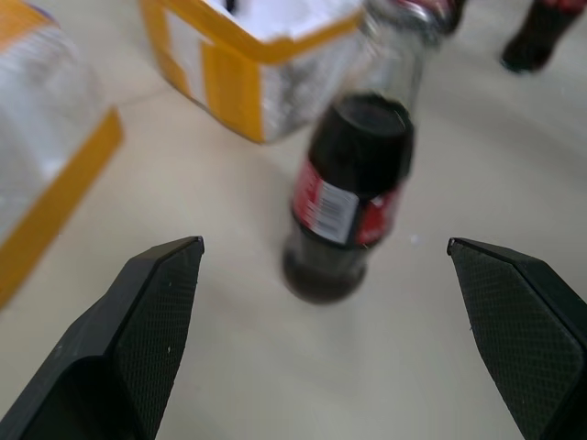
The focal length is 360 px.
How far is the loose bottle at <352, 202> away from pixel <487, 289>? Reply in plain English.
The distance from the loose bottle at <352, 202> to pixel <487, 289> is 0.082 m.
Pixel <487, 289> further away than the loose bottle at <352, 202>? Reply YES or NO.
NO
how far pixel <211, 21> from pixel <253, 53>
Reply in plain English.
Pixel <211, 21> and pixel <253, 53> are 0.039 m apart.
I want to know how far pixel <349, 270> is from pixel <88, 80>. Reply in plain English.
The 3D distance between pixel <349, 270> and pixel <88, 80> comes to 0.214 m.
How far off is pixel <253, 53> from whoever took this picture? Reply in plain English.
The estimated depth of pixel <253, 53> from the camera is 0.240 m.
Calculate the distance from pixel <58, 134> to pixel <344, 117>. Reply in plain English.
Between pixel <58, 134> and pixel <344, 117>, the distance is 0.186 m.
